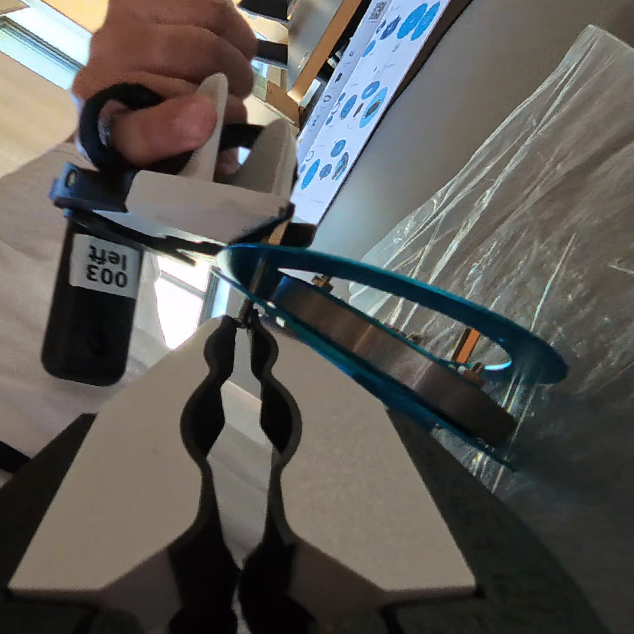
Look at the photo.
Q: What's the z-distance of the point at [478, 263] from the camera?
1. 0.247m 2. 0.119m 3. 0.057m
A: 1
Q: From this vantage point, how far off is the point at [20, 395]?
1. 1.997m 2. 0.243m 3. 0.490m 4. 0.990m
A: 2
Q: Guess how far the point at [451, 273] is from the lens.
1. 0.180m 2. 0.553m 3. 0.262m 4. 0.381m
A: 3
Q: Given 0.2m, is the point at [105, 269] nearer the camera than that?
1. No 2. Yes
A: 1
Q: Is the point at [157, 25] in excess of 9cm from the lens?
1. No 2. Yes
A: 2
